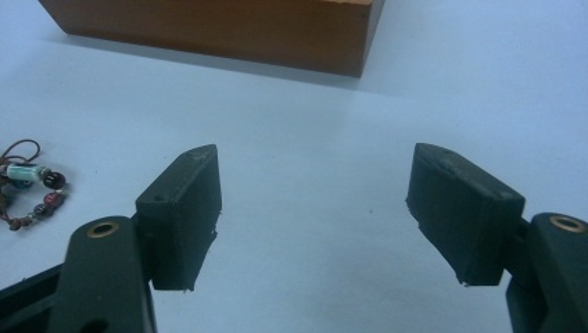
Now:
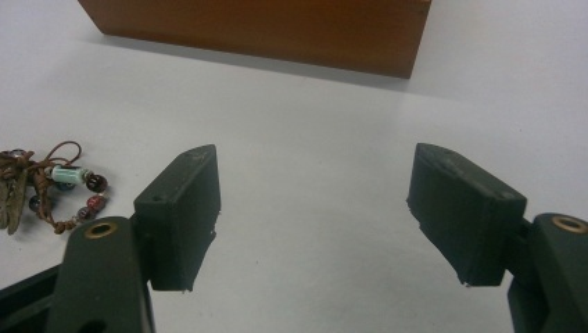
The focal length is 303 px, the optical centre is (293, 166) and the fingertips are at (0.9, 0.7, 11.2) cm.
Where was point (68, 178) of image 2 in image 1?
[24, 175]
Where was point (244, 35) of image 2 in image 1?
[204, 36]
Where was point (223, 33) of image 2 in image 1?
[185, 34]
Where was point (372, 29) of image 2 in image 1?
[321, 31]
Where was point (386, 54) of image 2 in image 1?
[336, 55]
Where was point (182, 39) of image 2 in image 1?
[145, 39]
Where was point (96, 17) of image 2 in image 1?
[57, 16]
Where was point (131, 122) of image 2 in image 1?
[91, 121]
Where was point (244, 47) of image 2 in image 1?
[206, 48]
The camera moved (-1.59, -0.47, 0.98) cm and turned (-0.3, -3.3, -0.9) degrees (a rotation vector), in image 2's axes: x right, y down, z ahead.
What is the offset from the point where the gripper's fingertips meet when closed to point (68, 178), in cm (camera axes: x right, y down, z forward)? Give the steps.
In image 1: (24, 175)
Lens distortion: small, but the parallax is too slight for a reliable depth
Depth ≈ 16.2 cm
Right of the camera ≈ -12.2 cm
Down from the camera ≈ 0.6 cm
From the fingertips = (right, down, depth) - fingertips = (-12.2, 0.6, 16.2) - (0.9, 0.7, 11.2) = (-13.1, -0.1, 5.0) cm
Between the fingers? no
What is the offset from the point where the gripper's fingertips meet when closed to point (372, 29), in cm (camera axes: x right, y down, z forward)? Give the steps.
In image 1: (321, 31)
Lens distortion: small
Corrected for the turn = (321, 31) rotated by (0.3, 3.3, 0.9) degrees = (341, 29)
Disparity in x = 341 - 372 = -31 px
Pixels from centre = 341 - 293 = 48 px
Depth = (focal length × move right - pixels from centre × move ahead) / disparity = (303 × (-1.59) - 48 × 0.98) / (-31) = (-481.77 - 47.04) / (-31) = -528.81 / (-31) = 17.1 cm
Right of the camera = (x - centre x) × depth / focal length = (372 - 293) × 17.1 / 303 = 4.5 cm
Down from the camera = (y - centre y) × depth / focal length = (29 - 166) × 17.1 / 303 = -7.7 cm
From the fingertips = (right, down, depth) - fingertips = (4.5, -7.7, 17.1) - (0.9, 0.7, 11.2) = (3.6, -8.4, 5.9) cm
Between the fingers? no
